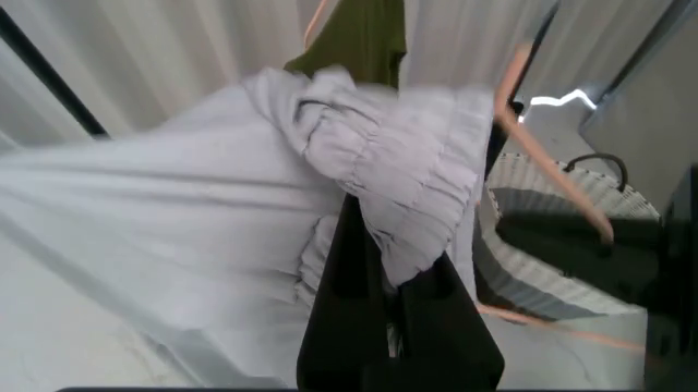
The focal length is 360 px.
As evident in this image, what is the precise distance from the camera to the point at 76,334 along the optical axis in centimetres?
119.2

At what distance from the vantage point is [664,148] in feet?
4.505

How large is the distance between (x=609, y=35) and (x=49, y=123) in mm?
2190

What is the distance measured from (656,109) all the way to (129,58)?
6.302 ft

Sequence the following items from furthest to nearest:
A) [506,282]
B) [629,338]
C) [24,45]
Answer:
[629,338] → [506,282] → [24,45]

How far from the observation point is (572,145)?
1655mm

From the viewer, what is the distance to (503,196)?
1.155 meters

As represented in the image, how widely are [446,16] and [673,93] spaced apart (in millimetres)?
920

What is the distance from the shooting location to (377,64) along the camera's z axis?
602 mm

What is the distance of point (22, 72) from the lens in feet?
3.405

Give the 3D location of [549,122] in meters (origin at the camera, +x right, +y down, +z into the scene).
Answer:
(0.991, -0.376, 1.737)

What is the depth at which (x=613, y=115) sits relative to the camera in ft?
5.147

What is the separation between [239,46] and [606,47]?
1536mm

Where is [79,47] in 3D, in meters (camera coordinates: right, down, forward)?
(-0.775, -0.436, 1.003)

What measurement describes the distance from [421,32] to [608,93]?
998 mm

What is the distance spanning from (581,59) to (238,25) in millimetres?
1462

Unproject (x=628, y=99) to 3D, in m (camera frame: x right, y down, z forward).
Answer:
(1.194, -0.422, 1.494)

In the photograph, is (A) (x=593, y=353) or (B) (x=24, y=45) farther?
(A) (x=593, y=353)

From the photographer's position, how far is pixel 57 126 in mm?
1232

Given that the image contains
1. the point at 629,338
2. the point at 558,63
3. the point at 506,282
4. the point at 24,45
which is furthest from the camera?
the point at 558,63

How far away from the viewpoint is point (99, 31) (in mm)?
990

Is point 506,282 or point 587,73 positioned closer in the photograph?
point 506,282

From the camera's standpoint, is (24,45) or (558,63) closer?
(24,45)
